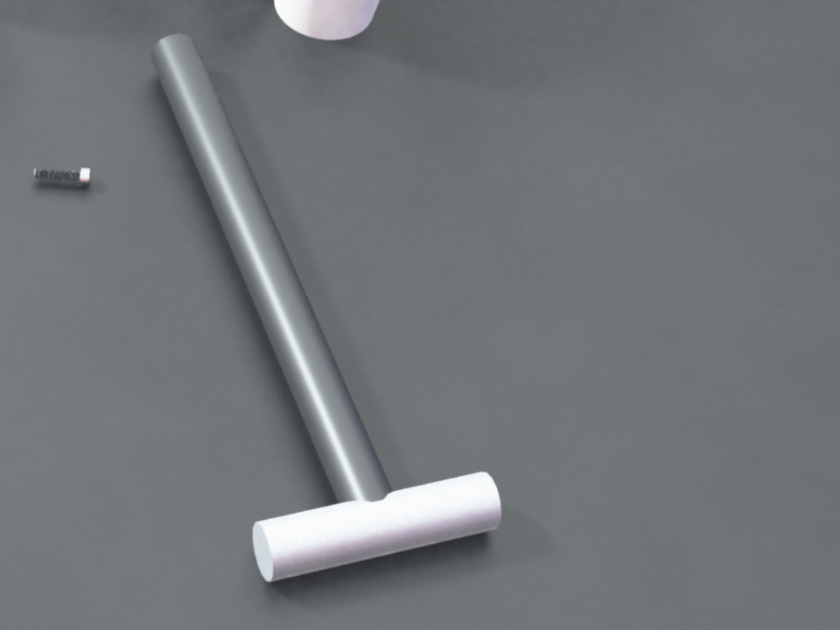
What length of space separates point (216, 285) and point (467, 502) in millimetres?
181

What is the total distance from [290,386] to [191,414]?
48mm

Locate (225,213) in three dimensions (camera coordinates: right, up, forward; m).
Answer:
(-0.096, 0.050, 1.118)

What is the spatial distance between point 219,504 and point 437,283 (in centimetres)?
17.9

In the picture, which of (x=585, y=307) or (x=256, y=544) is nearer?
(x=256, y=544)

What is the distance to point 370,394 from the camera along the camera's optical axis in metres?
1.084

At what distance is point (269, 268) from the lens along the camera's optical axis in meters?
1.092

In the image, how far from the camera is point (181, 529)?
40.04 inches

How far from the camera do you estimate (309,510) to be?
1012 millimetres

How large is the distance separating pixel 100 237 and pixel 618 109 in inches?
11.88

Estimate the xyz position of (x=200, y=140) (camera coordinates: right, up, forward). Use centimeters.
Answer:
(-11.1, 8.8, 114.3)

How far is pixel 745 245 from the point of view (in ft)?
3.901

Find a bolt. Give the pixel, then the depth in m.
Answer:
(65,175), 1.134 m

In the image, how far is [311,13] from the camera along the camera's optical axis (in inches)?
48.05

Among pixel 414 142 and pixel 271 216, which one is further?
pixel 414 142

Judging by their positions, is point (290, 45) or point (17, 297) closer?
point (17, 297)

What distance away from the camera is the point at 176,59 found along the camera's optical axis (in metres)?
1.173

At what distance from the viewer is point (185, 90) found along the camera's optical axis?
1.161 metres
